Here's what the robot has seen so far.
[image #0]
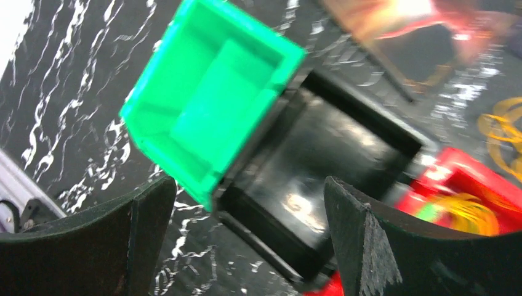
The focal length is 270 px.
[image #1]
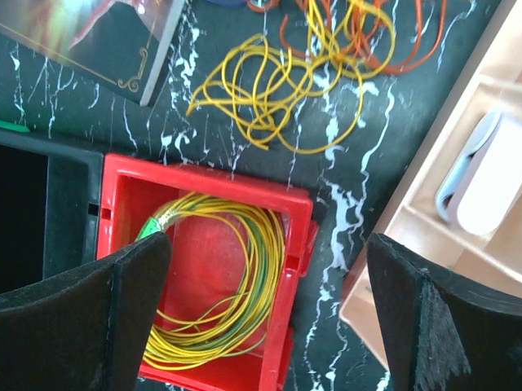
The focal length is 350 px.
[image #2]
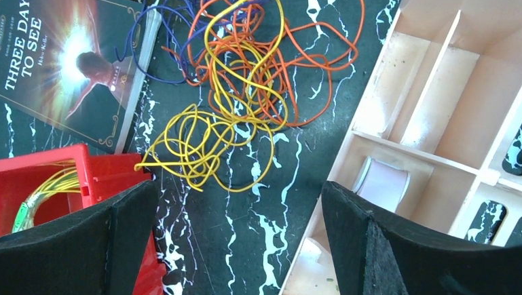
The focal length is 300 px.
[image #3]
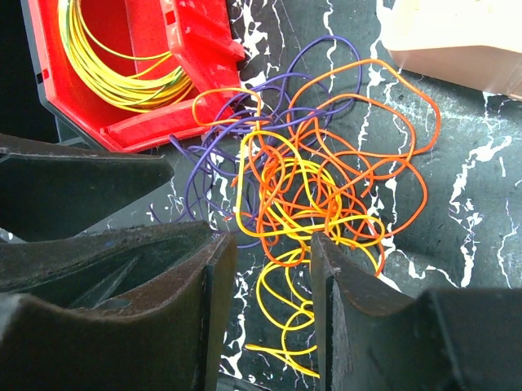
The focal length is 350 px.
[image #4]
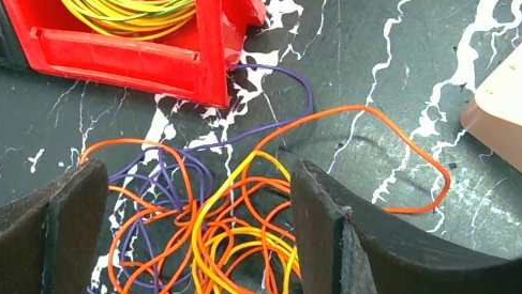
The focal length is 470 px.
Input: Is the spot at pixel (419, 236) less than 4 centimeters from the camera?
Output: no
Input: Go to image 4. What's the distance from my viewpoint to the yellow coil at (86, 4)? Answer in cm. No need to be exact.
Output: Around 23 centimeters.
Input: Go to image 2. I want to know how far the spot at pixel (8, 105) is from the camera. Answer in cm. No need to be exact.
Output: The depth is 33 centimeters.
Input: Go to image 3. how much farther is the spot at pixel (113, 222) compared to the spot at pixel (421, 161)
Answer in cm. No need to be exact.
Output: About 14 centimeters further away.
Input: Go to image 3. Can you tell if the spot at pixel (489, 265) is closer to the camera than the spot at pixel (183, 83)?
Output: yes
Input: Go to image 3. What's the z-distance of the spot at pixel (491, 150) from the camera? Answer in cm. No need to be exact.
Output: It's 19 centimeters away.
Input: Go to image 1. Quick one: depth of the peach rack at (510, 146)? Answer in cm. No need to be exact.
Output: The peach rack at (510, 146) sits about 17 centimeters away.
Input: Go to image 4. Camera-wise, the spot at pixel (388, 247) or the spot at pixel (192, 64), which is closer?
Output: That would be the spot at pixel (388, 247).
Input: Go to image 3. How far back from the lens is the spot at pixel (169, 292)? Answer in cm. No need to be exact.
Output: That's 8 centimeters.
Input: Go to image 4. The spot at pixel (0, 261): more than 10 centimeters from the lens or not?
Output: no
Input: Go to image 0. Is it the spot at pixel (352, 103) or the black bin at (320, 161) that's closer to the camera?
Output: The spot at pixel (352, 103) sits closer.
